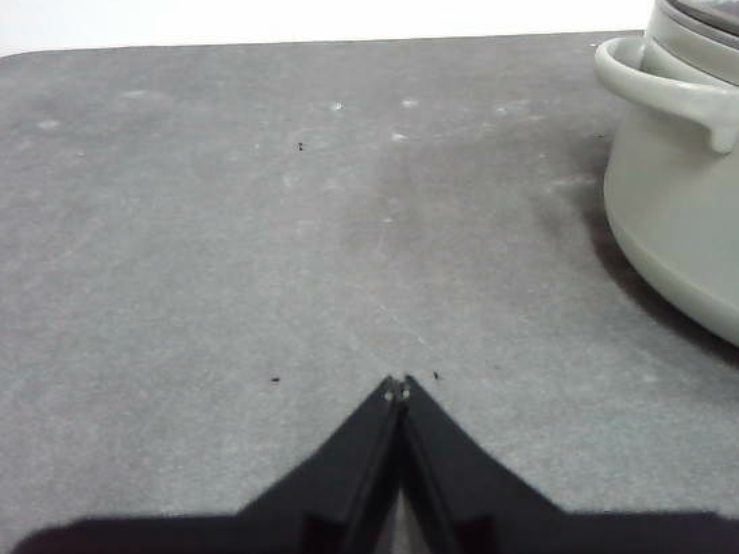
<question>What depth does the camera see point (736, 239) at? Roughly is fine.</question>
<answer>24 cm</answer>
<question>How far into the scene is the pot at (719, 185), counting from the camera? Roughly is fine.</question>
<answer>24 cm</answer>
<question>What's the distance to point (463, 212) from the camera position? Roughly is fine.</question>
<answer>39 cm</answer>
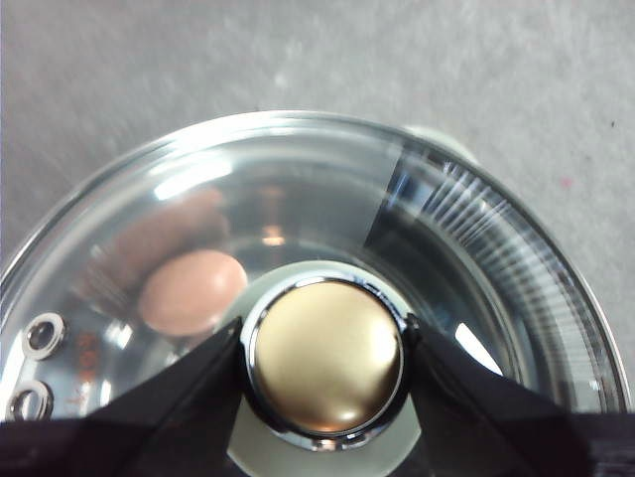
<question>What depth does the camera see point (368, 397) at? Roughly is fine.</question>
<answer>10 cm</answer>
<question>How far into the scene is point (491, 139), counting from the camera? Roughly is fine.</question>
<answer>40 cm</answer>
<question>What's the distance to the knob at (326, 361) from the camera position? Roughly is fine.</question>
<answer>10 cm</answer>
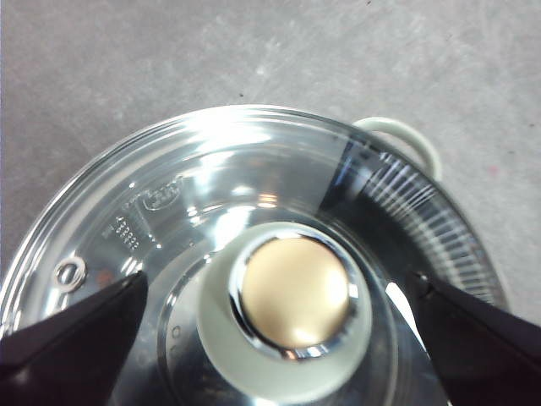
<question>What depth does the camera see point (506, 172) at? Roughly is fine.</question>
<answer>41 cm</answer>
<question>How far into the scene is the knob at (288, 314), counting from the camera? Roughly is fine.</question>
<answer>13 cm</answer>
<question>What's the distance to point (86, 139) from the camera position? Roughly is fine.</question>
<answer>36 cm</answer>
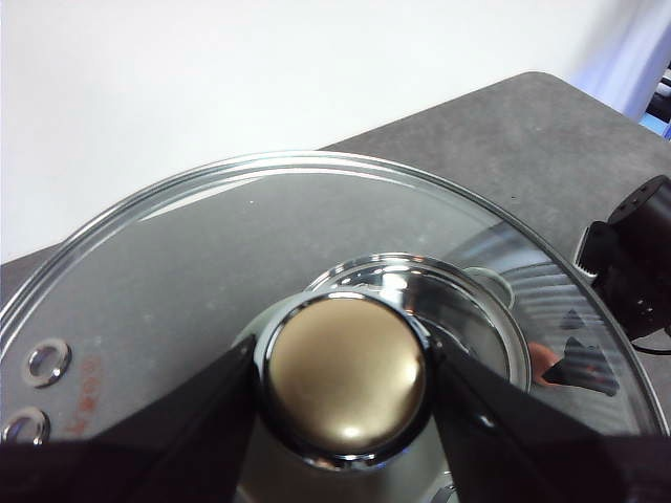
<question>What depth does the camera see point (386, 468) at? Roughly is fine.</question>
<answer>12 cm</answer>
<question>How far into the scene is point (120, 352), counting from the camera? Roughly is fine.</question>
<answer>21 cm</answer>
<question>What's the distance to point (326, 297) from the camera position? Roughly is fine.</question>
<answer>12 cm</answer>
